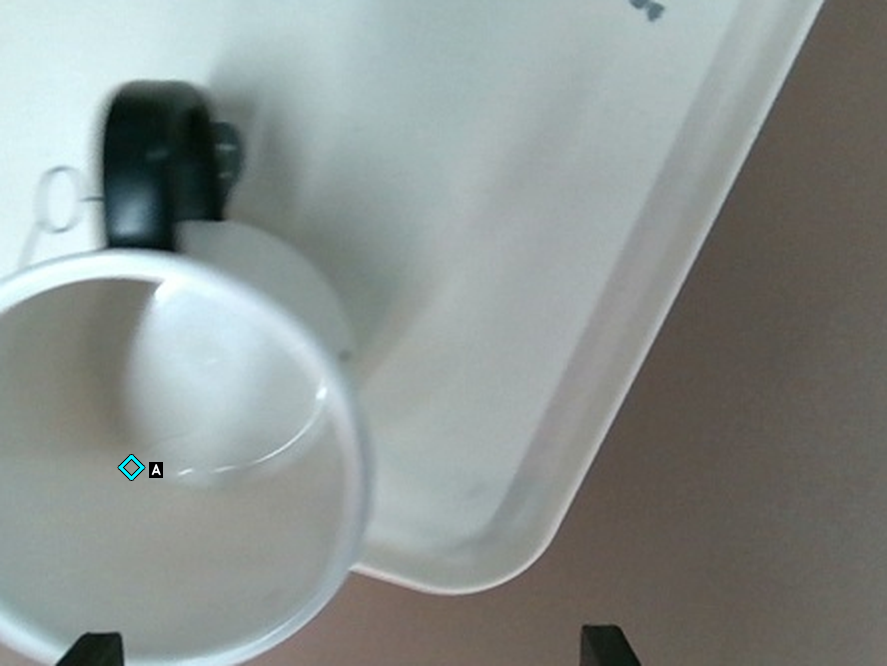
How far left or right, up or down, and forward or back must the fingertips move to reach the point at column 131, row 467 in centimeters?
Approximately 6.6 cm left, 2.7 cm up and 5.1 cm forward.
